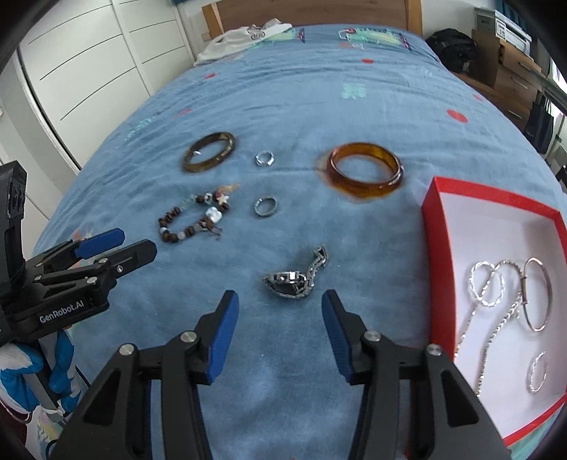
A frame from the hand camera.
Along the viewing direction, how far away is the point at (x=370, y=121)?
The z-distance from the camera to the point at (x=370, y=121) is 24.1 cm.
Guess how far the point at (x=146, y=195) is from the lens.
In this image, the depth of the point at (x=146, y=195) is roughly 24.0 cm.
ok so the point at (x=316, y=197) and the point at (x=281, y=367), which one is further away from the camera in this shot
Of the two, the point at (x=316, y=197) and the point at (x=281, y=367), the farther is the point at (x=316, y=197).
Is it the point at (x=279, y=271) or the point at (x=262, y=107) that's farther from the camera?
Of the point at (x=279, y=271) and the point at (x=262, y=107), the camera is farther from the point at (x=262, y=107).
